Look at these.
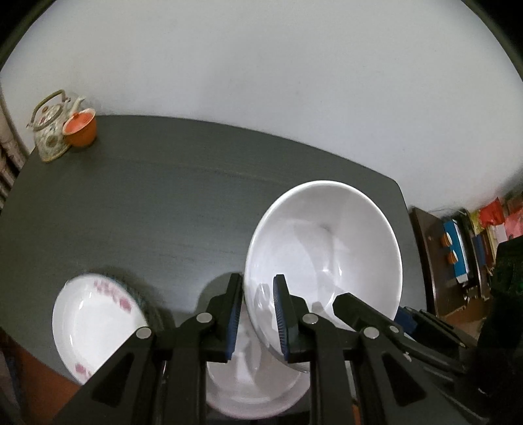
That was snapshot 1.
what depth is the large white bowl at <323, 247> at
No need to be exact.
Approximately 0.15 meters
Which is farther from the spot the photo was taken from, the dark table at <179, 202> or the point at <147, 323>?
The dark table at <179, 202>
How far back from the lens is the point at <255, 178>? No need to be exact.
Approximately 0.39 meters
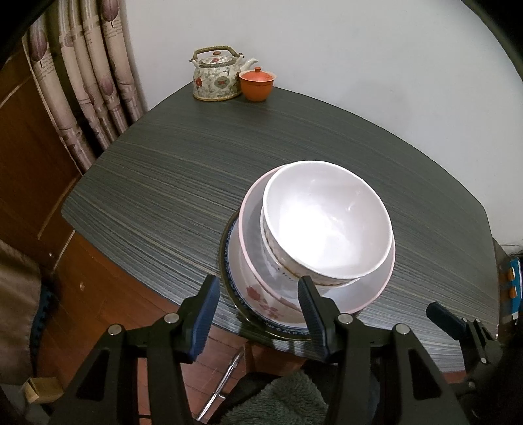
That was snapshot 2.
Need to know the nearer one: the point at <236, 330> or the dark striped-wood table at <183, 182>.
The point at <236, 330>
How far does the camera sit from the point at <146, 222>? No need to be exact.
Approximately 0.26 meters
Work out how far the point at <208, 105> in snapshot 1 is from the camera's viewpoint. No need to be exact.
Approximately 0.39 meters
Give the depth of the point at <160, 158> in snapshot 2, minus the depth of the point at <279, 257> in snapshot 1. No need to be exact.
0.18 meters
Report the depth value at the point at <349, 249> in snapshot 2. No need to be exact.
Approximately 0.18 meters
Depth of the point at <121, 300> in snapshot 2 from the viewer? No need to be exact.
Approximately 0.73 meters
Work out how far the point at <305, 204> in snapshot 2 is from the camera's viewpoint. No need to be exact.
Approximately 0.19 meters
